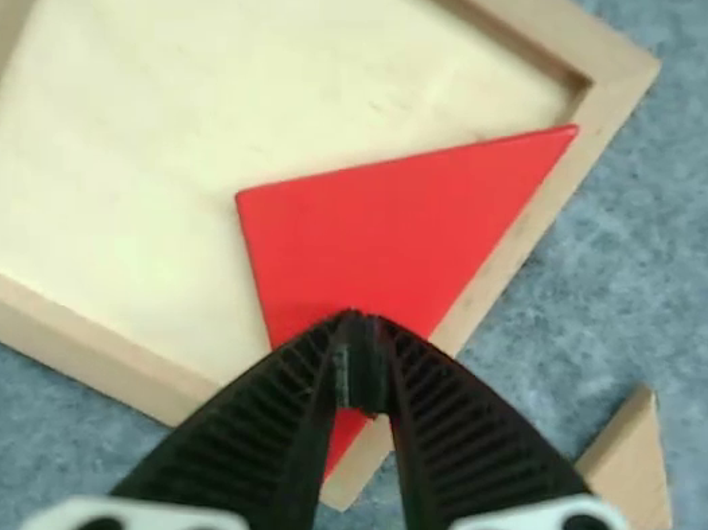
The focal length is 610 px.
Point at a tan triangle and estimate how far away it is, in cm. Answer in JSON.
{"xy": [621, 466], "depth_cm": 13.8}
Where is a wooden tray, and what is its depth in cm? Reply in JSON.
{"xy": [171, 51], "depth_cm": 12.3}
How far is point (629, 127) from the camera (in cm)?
12.8
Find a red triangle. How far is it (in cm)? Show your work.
Position in the image: (386, 240)
Endpoints: (404, 157), (437, 322)
Span in pixels = sqrt((437 - 404)**2 + (322 - 157)**2) = 168 px
Real span ~ 3.6 cm
Distance from the camera = focal length * real span / span in pixels = 610 * 3.6 / 168 = 13.1 cm
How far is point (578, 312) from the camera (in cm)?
13.9
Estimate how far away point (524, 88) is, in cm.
12.3
